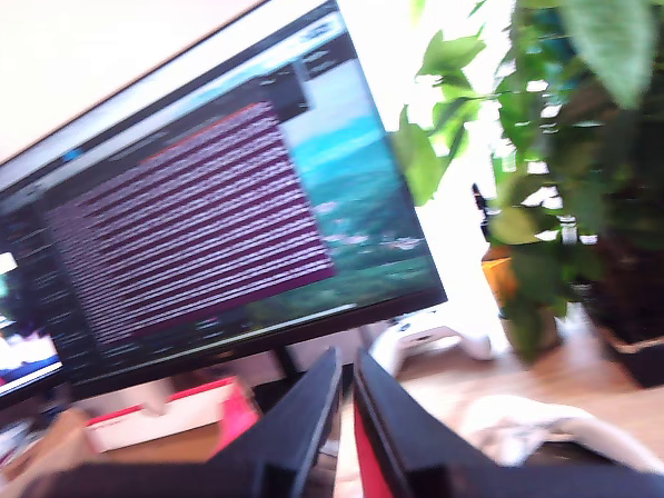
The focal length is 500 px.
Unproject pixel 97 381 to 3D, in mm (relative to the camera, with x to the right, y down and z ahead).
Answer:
(-307, 174, 668)

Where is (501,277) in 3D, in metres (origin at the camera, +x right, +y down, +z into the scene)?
(0.175, 0.030, 0.523)

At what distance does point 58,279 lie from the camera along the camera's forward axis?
0.655 metres

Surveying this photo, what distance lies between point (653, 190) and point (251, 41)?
1.236 feet

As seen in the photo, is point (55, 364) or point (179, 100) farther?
point (55, 364)

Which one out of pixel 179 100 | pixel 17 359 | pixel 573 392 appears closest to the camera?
pixel 573 392

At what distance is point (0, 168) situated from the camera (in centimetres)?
65.0

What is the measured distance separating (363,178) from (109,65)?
0.318 m

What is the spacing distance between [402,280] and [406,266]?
0.050 ft

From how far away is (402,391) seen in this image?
10.4 centimetres

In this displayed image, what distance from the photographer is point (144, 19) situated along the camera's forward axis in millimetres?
540

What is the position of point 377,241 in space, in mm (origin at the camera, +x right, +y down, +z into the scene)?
(44, -7, 485)

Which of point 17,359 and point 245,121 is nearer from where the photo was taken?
point 245,121

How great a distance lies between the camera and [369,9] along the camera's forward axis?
0.526 meters

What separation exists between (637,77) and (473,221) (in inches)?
10.25

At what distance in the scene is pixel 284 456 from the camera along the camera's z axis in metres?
0.079

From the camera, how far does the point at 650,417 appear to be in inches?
15.12

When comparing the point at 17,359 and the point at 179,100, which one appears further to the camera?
the point at 17,359

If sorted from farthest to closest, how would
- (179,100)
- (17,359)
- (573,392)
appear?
(17,359) > (179,100) > (573,392)

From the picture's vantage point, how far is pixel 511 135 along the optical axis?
44.8 cm

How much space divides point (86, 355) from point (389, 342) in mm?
394

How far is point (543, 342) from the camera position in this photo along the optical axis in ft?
1.739

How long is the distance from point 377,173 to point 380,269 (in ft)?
0.303
